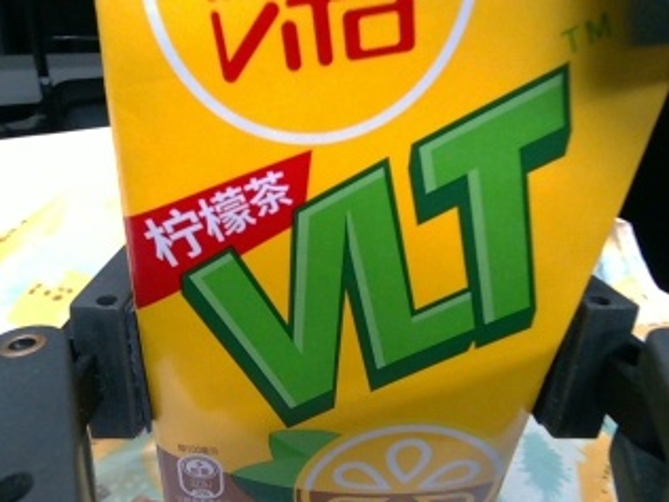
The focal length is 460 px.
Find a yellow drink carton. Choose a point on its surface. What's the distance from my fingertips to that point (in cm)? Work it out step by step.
Where the fingertips would meet: at (337, 284), depth ≈ 11.4 cm
Yellow drink carton: at (382, 149), depth ≈ 5.6 cm
Ahead = object depth - fingertip depth = 5.6 - 11.4 = -5.8 cm
Right of the fingertips ≈ 0.1 cm
Down from the fingertips ≈ -2.0 cm
Straight-line distance = √(ahead² + right² + down²) = √((-5.8)² + 0.1² + (-2.0)²) = 6.1 cm
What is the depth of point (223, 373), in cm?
7.3
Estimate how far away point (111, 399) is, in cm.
7.8
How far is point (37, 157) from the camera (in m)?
0.355
